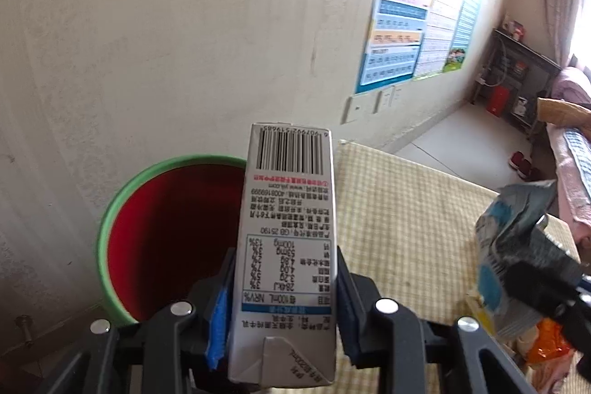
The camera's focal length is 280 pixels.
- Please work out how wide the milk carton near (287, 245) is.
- Close to 0.036 m.
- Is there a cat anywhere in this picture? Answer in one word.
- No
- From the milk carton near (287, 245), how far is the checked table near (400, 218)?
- Looks like 0.288 m.
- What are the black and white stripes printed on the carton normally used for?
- They are a barcode, normally scanned to identify a product at a checkout.
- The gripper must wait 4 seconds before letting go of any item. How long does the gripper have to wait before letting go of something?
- It has to wait 4 seconds before letting go.
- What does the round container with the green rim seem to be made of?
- Plastic
